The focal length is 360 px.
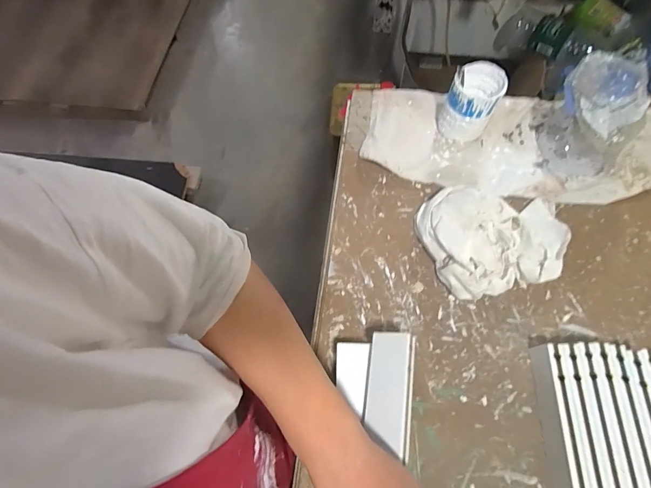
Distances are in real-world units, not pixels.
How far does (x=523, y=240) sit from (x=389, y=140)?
22.2 cm

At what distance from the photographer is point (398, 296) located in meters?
0.437

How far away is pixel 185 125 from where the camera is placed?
184.0cm

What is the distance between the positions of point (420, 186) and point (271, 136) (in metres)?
1.434

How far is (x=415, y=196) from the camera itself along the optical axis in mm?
495

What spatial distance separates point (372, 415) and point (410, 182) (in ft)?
0.984

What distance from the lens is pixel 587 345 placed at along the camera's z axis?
374 mm

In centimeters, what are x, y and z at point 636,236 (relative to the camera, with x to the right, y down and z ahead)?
(39.9, -1.0, 46.5)

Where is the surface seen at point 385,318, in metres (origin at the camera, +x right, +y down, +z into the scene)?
(0.070, 0.088, 0.427)

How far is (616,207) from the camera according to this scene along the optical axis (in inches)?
18.88

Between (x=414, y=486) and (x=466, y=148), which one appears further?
(x=466, y=148)

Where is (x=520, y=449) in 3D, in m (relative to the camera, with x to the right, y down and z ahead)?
(0.201, 0.212, 0.374)

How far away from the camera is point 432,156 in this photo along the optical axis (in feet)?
1.665

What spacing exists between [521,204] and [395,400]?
31.3 centimetres

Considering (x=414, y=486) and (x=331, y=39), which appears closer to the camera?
(x=414, y=486)

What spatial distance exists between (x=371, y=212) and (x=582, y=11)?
1078mm

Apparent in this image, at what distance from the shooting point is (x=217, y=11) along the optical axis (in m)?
2.164

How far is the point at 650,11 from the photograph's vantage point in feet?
3.506

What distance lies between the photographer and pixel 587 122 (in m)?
0.434

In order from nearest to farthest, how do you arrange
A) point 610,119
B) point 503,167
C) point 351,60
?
point 610,119, point 503,167, point 351,60

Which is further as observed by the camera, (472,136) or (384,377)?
(472,136)

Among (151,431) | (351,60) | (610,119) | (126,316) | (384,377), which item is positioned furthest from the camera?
(351,60)

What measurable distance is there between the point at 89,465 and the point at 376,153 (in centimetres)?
45.3
